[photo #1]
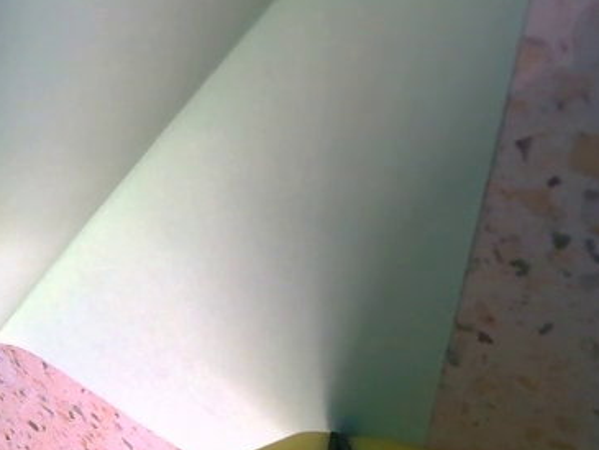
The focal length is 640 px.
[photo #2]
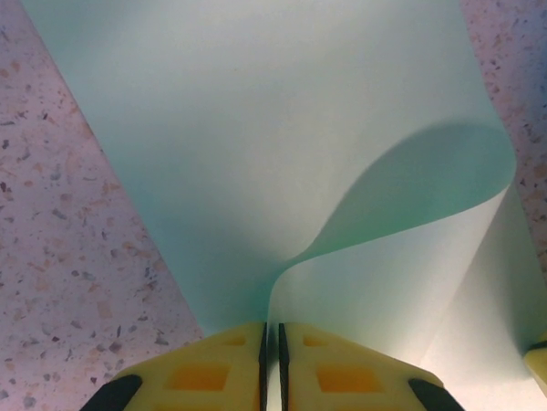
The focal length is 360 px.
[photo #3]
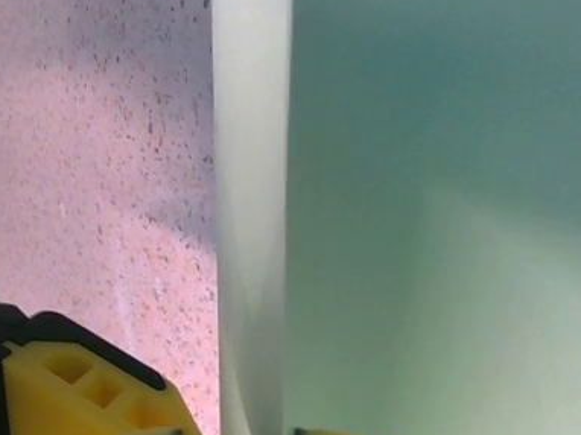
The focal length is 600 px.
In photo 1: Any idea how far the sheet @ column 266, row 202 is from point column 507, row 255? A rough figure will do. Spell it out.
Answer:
three centimetres
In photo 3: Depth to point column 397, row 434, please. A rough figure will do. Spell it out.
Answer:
sixteen centimetres
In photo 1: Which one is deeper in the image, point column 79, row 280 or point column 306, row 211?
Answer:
point column 79, row 280
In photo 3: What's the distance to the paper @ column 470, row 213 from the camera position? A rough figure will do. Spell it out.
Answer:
thirteen centimetres
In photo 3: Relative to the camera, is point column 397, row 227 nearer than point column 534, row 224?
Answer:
no
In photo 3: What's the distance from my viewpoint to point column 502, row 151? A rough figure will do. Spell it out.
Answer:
twelve centimetres
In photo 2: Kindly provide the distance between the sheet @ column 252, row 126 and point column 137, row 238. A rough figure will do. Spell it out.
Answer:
four centimetres
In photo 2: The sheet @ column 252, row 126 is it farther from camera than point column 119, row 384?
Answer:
yes
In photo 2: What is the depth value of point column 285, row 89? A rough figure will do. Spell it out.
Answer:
nine centimetres
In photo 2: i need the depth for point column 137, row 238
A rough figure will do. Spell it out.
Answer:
nine centimetres
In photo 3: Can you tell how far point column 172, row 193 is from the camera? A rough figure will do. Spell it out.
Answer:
twenty-three centimetres
